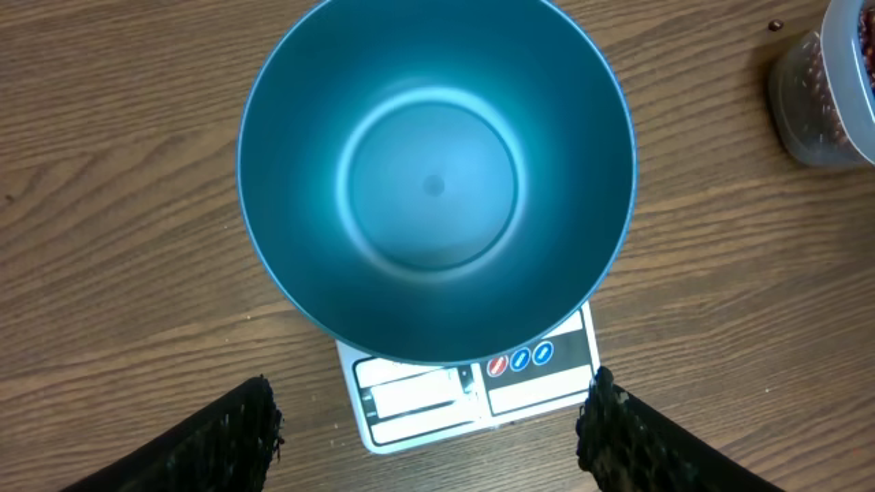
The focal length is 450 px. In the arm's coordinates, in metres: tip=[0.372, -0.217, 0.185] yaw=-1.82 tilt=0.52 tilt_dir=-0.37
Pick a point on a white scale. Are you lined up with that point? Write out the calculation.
White scale: at (420, 403)
Where the gripper would land: (420, 334)
Offset right in the image ≈ 0.004 m
Offset up in the image ≈ -0.051 m
Image right, in the arm's axes = (cos(yaw), sin(yaw)) = (cos(-1.82), sin(-1.82)) = (-0.247, -0.969)
Image up, in the arm's axes = (-sin(yaw), cos(yaw)) = (0.969, -0.247)
Move = offset right × image right + offset up × image up = 0.004 × (-0.247, -0.969) + (-0.051) × (0.969, -0.247) = (-0.050, 0.009) m
Goal = tip + move = (0.372, -0.217) + (-0.050, 0.009) = (0.322, -0.208) m
Length of the move = √((-0.050)² + 0.009²) = 0.051 m
Lined up (within 0.02 m)? 0.051 ≥ 0.02, so no
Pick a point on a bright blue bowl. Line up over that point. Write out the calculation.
Bright blue bowl: at (439, 171)
Where the gripper would land: (420, 334)
Offset right in the image ≈ 0.012 m
Offset up in the image ≈ 0.086 m
Image right, in the arm's axes = (cos(yaw), sin(yaw)) = (cos(-1.82), sin(-1.82)) = (-0.247, -0.969)
Image up, in the arm's axes = (-sin(yaw), cos(yaw)) = (0.969, -0.247)
Move = offset right × image right + offset up × image up = 0.012 × (-0.247, -0.969) + 0.086 × (0.969, -0.247) = (0.080, -0.033) m
Goal = tip + move = (0.372, -0.217) + (0.080, -0.033) = (0.452, -0.250) m
Length of the move = √(0.080² + (-0.033)²) = 0.087 m
Lined up to begin with (within 0.02 m)? 0.087 ≥ 0.02, so no
